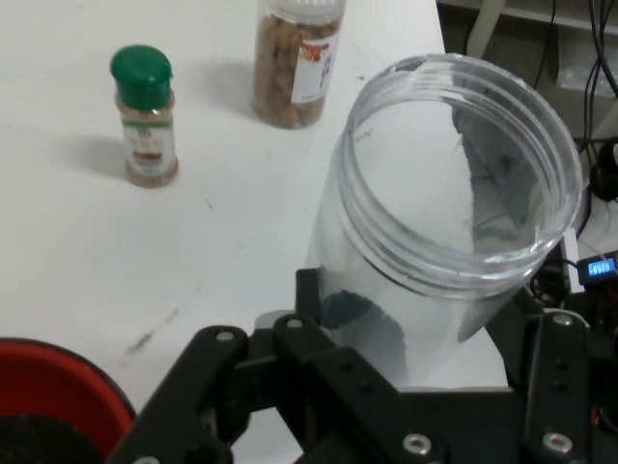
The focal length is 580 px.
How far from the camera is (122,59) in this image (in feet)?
1.18

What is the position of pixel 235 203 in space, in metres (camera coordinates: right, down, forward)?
(-0.056, -0.021, 0.438)

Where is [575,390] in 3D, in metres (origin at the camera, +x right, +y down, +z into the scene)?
(0.051, 0.030, 0.113)

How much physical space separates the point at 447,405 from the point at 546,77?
1516mm

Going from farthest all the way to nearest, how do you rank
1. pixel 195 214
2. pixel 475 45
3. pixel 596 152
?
1. pixel 475 45
2. pixel 596 152
3. pixel 195 214

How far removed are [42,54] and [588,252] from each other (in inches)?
42.42

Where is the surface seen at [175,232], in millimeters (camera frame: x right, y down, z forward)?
(-96, 1, 416)

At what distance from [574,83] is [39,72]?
1.31 metres

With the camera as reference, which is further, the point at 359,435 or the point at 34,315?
the point at 34,315

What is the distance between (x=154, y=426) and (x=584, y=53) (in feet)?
5.08

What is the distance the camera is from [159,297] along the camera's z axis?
1.270 ft

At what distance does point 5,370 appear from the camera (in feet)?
0.98

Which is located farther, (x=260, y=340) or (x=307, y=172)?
(x=307, y=172)

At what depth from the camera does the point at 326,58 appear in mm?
437

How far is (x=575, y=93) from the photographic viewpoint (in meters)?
1.44

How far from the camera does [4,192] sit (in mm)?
413

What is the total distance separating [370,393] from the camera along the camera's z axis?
10.8 cm

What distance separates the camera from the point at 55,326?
366mm

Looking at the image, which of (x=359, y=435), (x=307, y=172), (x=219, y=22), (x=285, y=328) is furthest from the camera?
(x=219, y=22)

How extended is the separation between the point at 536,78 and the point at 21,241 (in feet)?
4.44

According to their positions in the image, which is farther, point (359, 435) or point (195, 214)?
point (195, 214)

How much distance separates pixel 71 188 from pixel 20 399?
165 mm

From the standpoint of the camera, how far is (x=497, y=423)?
109mm
